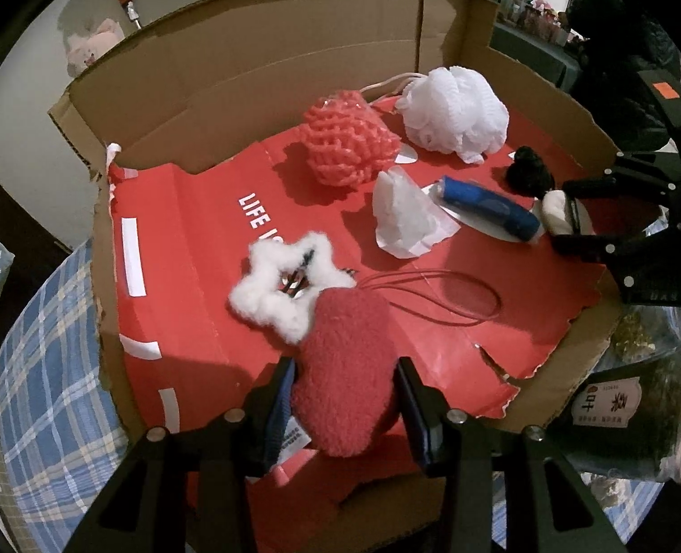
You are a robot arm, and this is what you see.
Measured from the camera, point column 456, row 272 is 0.15m away.
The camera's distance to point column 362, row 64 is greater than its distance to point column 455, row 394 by 0.07m.
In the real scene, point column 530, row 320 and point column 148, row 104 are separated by 0.28m, point to point.
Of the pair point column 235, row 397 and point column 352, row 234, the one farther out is point column 352, row 234.
